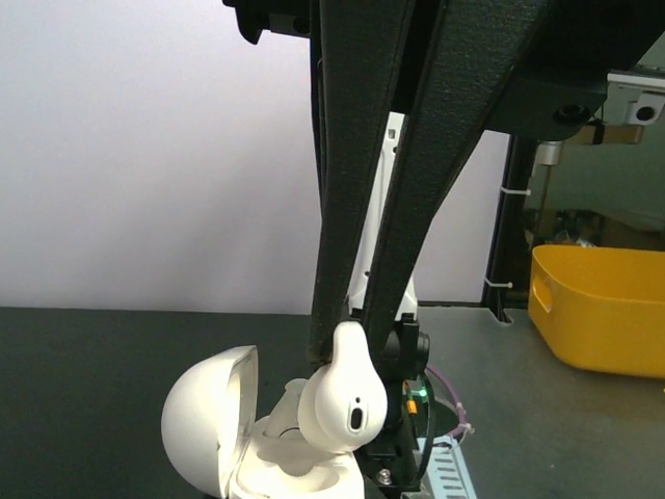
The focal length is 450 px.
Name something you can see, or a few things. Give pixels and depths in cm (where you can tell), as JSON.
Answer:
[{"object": "yellow bin", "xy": [631, 312], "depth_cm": 57.7}, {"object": "charging case", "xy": [210, 427]}]

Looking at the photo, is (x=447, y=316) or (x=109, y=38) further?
(x=447, y=316)

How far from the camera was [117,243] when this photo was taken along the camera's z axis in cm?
74.5

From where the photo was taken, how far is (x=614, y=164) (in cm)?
259.3

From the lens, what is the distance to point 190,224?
0.741 m

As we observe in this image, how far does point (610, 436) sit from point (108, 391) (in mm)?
585

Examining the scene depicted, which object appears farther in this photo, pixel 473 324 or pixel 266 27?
pixel 473 324

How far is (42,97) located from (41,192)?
15.3 centimetres

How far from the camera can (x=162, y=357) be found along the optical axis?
24.09 inches

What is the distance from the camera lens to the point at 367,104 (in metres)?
0.077

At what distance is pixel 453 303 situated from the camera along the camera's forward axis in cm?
81.9

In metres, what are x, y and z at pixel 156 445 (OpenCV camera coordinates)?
(-0.186, 0.207, 0.461)

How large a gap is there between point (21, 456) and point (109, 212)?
1.335 ft

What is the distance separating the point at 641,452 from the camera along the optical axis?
0.497 metres

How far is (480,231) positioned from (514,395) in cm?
29.4

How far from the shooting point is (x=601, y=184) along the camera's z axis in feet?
8.657

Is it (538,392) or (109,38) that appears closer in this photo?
(538,392)

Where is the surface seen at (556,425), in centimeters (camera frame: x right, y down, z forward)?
(25.3, 20.0, 53.0)
